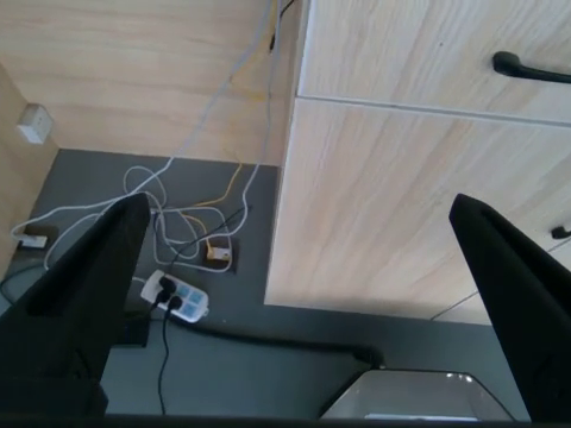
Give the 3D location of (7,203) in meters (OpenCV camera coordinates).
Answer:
(-0.687, -0.025, 0.969)

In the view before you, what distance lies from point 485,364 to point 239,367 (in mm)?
609

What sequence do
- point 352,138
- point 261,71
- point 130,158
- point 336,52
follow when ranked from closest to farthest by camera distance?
point 336,52, point 352,138, point 261,71, point 130,158

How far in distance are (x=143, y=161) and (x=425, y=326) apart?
2.937ft

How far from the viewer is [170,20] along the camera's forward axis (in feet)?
2.639

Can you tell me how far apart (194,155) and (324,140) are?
2.558ft

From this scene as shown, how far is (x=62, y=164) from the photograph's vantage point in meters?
1.122

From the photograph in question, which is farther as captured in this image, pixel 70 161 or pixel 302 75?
pixel 70 161

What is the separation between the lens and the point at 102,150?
1150 mm

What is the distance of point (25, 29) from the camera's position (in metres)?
0.842

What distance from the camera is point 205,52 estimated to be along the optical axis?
0.861 meters

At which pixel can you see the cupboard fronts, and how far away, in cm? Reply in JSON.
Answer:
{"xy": [431, 178], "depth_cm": 48.2}

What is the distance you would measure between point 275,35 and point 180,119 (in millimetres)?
358

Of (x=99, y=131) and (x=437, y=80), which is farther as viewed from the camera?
(x=99, y=131)

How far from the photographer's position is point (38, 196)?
3.525 ft

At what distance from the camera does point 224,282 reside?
1.025 meters

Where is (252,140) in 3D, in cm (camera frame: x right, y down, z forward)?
(-8.8, -19.7, 108.1)

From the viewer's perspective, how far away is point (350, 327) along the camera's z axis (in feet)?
3.304
